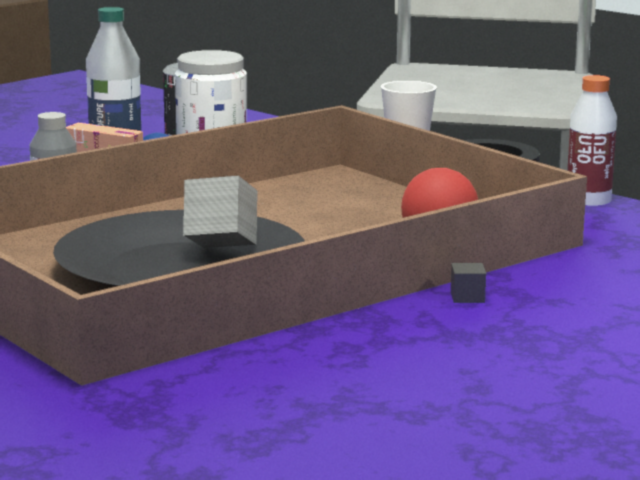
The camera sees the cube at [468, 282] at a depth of 4.8 ft.
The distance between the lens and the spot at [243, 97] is 6.1 ft.
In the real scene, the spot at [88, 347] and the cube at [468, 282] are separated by 1.2 ft, point to point.
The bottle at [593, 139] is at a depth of 5.7 ft.
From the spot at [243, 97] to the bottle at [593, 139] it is 1.4 ft.
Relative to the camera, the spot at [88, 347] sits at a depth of 4.1 ft.
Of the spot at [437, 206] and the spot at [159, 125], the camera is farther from the spot at [159, 125].
